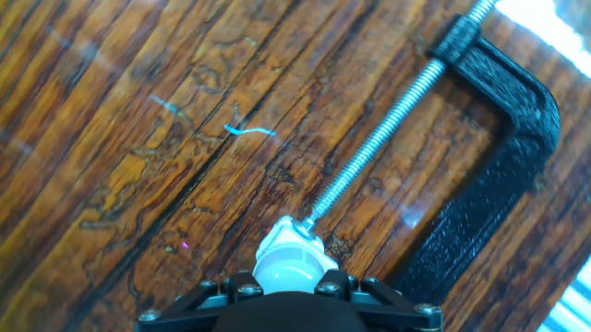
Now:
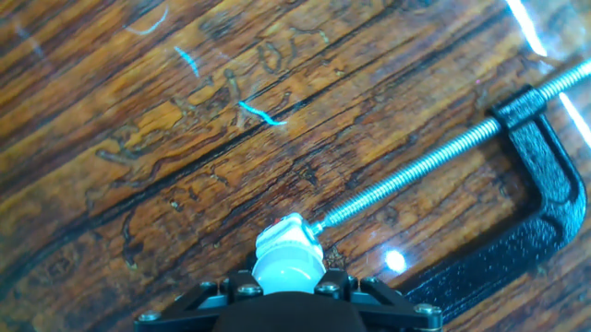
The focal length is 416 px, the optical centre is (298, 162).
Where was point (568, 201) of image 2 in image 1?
[538, 111]
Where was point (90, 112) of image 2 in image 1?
[61, 190]
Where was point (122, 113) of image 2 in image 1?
[90, 181]
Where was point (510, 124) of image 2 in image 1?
[453, 59]
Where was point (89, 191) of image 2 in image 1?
[85, 264]
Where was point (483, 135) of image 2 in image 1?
[431, 78]
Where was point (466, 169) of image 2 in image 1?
[430, 116]
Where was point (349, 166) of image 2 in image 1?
[319, 154]
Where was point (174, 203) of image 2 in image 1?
[168, 247]
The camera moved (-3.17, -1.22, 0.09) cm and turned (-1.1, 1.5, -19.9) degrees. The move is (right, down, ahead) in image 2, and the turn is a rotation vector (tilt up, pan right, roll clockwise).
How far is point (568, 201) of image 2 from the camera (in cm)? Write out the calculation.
Same point in image 1: (538, 111)
Lens distortion: small
With the camera's turn undone = (538, 111) rotated by (1.1, -1.5, 19.9) degrees = (528, 186)
Disparity in x = 528 − 568 = -40 px
Pixels from centre = 528 − 298 = 230 px
Depth = (focal length × move right − pixels from centre × move ahead) ÷ disparity = (416 × (-3.17) − 230 × 0.09) ÷ (-40) = (-1318.72 − 20.7) ÷ (-40) = -1339.42 ÷ (-40) = 33.5 cm
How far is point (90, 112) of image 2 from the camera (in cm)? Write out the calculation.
Same point in image 1: (61, 190)
Lens distortion: small
With the camera's turn undone = (61, 190) rotated by (1.1, -1.5, 19.9) degrees = (52, 97)
Disparity in x = 52 − 90 = -38 px
Pixels from centre = 52 − 298 = -246 px
Depth = (focal length × move right − pixels from centre × move ahead) ÷ disparity = (416 × (-3.17) − (-246) × 0.09) ÷ (-38) = (-1318.72 − (-22.14)) ÷ (-38) = -1296.58 ÷ (-38) = 34.1 cm
